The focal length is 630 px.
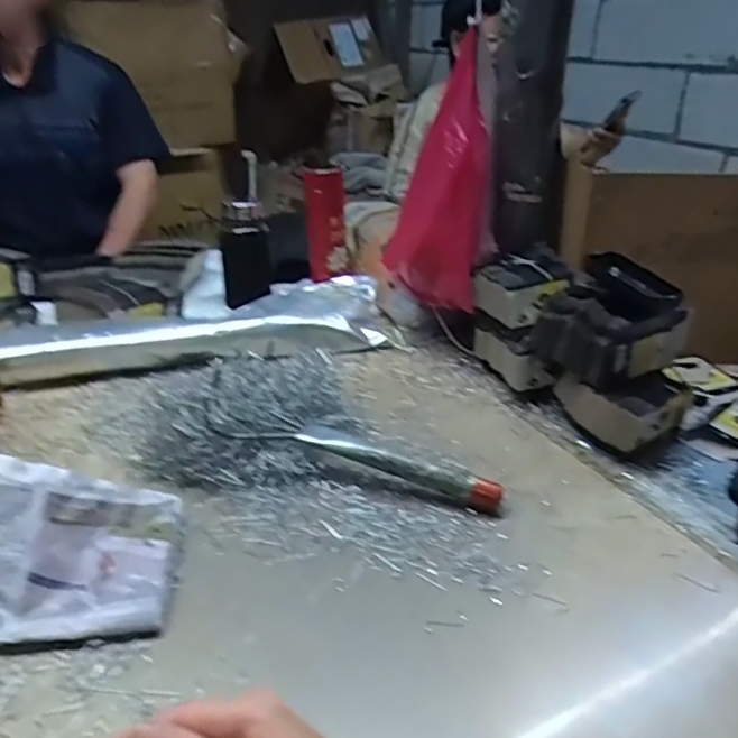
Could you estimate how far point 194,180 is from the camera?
2423mm

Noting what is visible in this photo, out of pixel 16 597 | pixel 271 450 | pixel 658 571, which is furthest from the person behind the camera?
pixel 271 450

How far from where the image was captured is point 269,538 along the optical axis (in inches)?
22.57

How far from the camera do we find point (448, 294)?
2.900 ft

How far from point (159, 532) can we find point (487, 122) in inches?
24.22

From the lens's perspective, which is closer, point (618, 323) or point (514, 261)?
point (618, 323)

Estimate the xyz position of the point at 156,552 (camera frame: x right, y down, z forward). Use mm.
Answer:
(-175, 151, 523)

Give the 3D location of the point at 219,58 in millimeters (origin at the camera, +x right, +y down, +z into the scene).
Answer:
(-513, -1063, 2172)

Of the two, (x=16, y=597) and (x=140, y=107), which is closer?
(x=16, y=597)

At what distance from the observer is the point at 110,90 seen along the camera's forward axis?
1.332 metres

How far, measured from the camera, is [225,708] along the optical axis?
302 mm

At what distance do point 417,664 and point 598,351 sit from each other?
36.0 centimetres

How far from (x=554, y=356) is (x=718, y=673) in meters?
0.351

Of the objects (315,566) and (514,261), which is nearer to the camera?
(315,566)

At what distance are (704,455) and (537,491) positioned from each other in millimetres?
207

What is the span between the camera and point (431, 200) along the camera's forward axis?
0.832 metres

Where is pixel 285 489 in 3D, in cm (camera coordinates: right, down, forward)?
(-8.3, 11.9, 62.7)

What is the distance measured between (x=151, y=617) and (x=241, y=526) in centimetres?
12.4

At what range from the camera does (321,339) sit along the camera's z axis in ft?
2.931

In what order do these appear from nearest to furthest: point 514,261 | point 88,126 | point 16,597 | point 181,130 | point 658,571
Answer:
1. point 16,597
2. point 658,571
3. point 514,261
4. point 88,126
5. point 181,130

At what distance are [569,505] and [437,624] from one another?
0.195 metres

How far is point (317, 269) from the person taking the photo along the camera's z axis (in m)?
1.070

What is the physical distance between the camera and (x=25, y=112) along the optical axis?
4.369 ft
